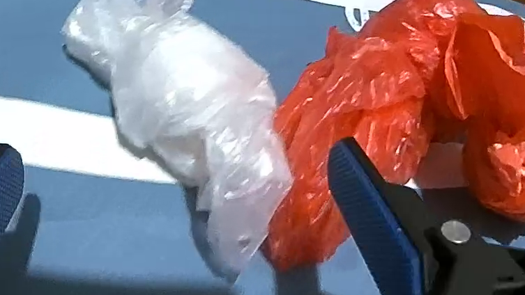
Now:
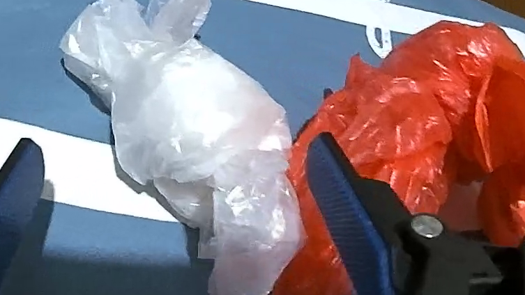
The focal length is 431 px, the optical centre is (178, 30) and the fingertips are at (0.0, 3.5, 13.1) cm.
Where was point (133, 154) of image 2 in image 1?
[132, 117]
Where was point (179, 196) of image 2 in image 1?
[176, 155]
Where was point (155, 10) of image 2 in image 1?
out of view
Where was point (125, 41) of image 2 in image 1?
[121, 18]
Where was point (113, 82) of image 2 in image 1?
[112, 55]
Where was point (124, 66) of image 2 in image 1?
[121, 39]
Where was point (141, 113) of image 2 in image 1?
[138, 78]
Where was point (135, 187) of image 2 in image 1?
[136, 153]
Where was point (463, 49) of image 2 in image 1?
[430, 11]
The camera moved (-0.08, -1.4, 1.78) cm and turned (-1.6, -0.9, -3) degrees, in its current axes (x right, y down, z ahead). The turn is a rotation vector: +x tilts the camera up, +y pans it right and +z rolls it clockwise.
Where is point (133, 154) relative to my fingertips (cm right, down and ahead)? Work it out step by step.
In image 1: (132, 117)
Lens distortion: small
Corrected for the turn = (132, 117) rotated by (1.6, 0.9, 3) degrees = (135, 102)
Disparity in y = 102 - 154 = -52 px
Pixels from centre = 102 - 30 = 72 px
Depth = (focal length × move down - pixels from centre × move ahead) / disparity = (431 × (-1.4) - 72 × 1.78) / (-52) = (-603.4 - 128.16) / (-52) = -731.56 / (-52) = 14.1 cm
Right of the camera = (x - centre x) × depth / focal length = (133 - 178) × 14.1 / 431 = -1.5 cm
Down from the camera = (y - centre y) × depth / focal length = (154 - 30) × 14.1 / 431 = 4.1 cm
From the fingertips = (right, down, depth) - fingertips = (-1.5, 4.1, 14.1) - (0.0, 3.5, 13.1) = (-1.5, 0.6, 1.0) cm
Would the fingertips close on that exact spot? maybe
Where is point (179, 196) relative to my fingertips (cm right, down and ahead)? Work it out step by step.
In image 1: (176, 155)
Lens distortion: too large to triangulate
Estimated depth ≈ 12.9 cm
Right of the camera ≈ 0.1 cm
Down from the camera ≈ 5.3 cm
From the fingertips = (right, down, depth) - fingertips = (0.1, 5.3, 12.9) - (0.0, 3.5, 13.1) = (0.1, 1.8, -0.2) cm
Would the fingertips close on that exact spot? maybe
